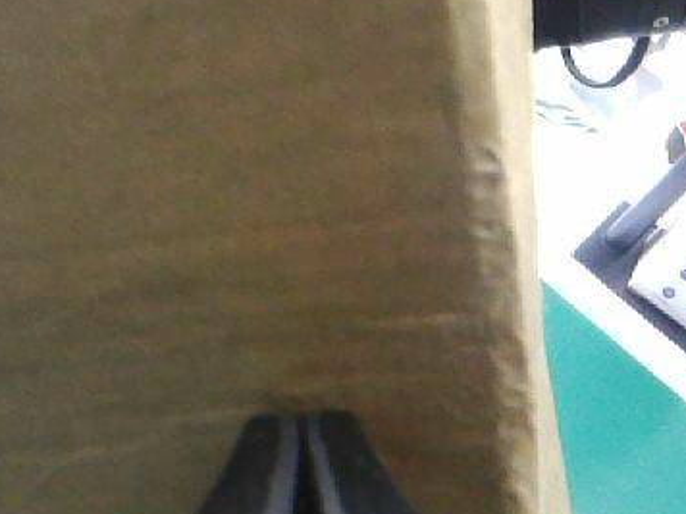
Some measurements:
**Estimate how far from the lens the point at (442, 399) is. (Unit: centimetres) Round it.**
11 cm

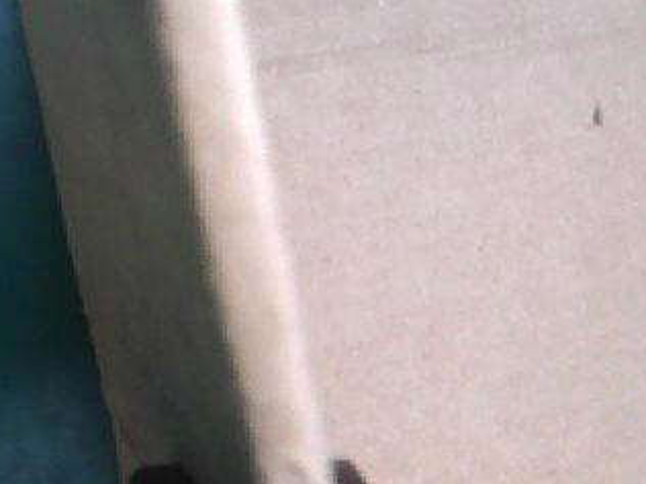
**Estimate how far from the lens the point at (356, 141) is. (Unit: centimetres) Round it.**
17 cm

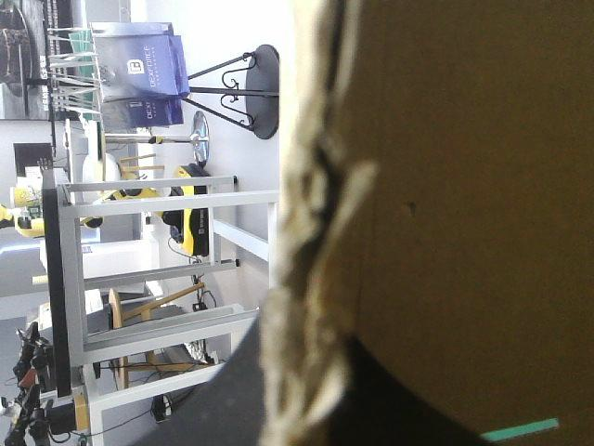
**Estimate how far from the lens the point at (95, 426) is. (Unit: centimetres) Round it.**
237 cm

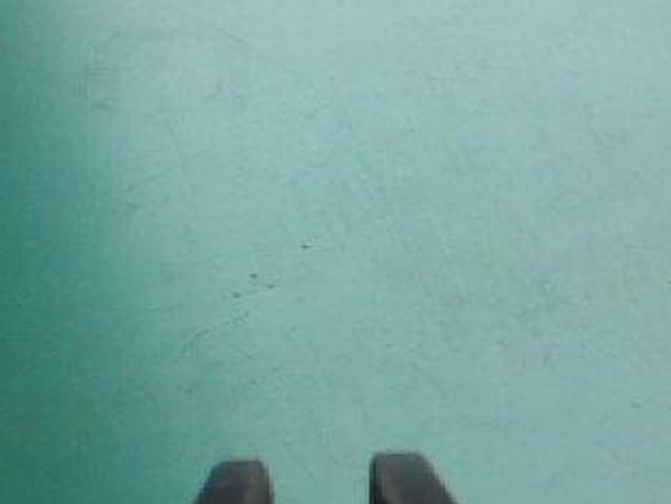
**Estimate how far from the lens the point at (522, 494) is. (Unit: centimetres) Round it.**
42 cm

